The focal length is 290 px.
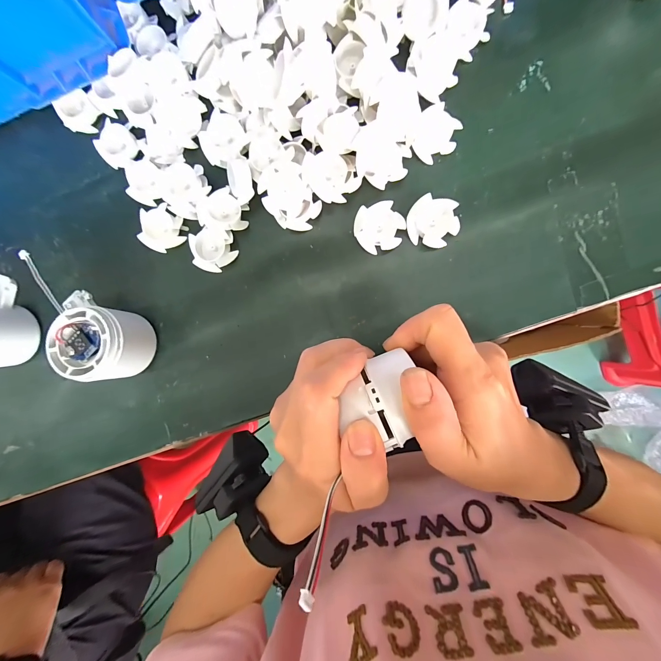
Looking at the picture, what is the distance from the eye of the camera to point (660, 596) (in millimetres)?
164

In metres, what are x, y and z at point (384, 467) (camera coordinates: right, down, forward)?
(0.026, 0.067, 0.143)

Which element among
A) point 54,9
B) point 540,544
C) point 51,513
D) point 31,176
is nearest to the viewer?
point 540,544

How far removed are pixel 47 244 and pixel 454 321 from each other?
368 millimetres

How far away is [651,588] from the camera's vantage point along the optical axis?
168 millimetres

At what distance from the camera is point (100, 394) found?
0.912 feet

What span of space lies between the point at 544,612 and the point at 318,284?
0.833ft

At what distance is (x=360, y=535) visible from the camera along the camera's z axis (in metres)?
0.234

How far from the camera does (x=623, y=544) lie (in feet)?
0.668

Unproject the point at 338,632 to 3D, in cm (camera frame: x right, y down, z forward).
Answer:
(0.5, 18.4, 17.9)

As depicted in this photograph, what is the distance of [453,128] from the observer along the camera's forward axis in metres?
0.232

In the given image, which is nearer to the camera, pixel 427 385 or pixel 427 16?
pixel 427 385

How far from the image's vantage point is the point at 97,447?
11.14 inches

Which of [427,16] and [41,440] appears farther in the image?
[41,440]

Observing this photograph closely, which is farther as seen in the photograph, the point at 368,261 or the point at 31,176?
the point at 31,176

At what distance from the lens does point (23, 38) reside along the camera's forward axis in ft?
0.763

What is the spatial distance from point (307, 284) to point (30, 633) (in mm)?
521

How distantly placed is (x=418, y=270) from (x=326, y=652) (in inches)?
10.38

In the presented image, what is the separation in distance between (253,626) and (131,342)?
0.236 m

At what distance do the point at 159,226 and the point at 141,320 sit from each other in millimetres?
86

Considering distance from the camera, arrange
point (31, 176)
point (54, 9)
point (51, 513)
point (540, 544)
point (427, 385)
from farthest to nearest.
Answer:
point (51, 513) > point (31, 176) > point (54, 9) > point (540, 544) > point (427, 385)

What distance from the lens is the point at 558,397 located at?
0.675 feet

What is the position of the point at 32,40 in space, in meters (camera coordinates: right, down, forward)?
(-0.238, -0.233, 0.235)
